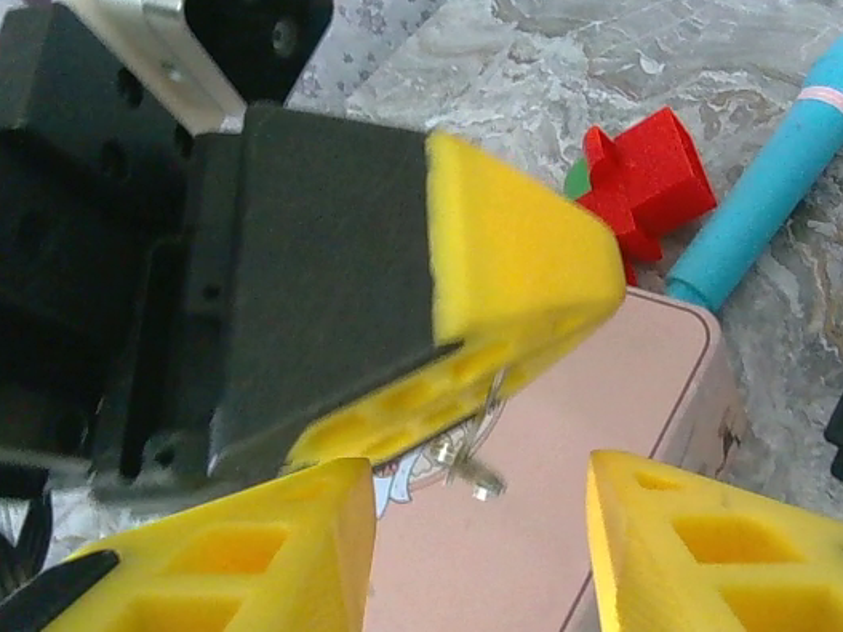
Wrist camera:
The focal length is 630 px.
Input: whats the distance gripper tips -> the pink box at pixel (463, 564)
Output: about 15.5 centimetres
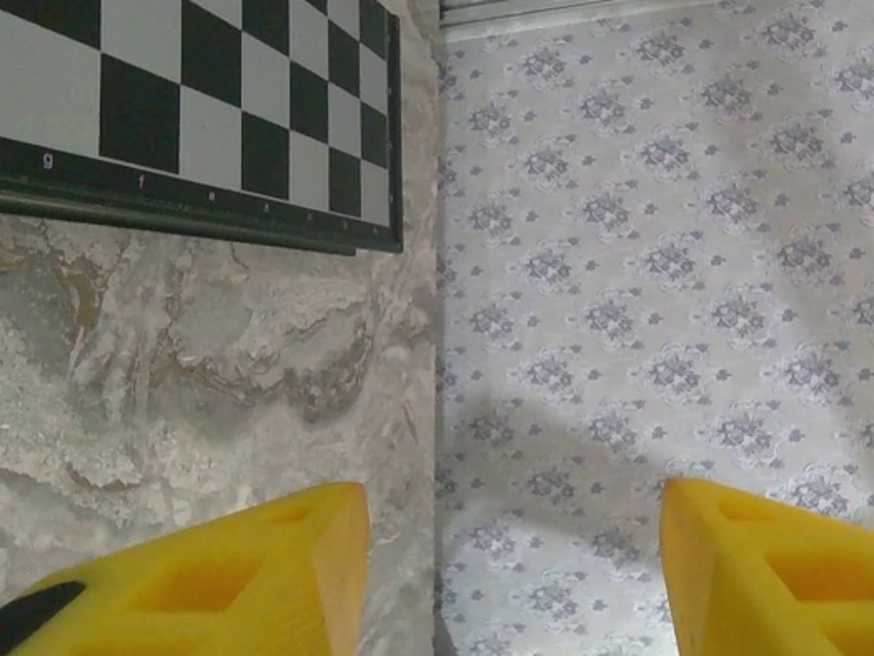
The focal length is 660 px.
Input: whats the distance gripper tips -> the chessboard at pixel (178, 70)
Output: about 26.3 centimetres
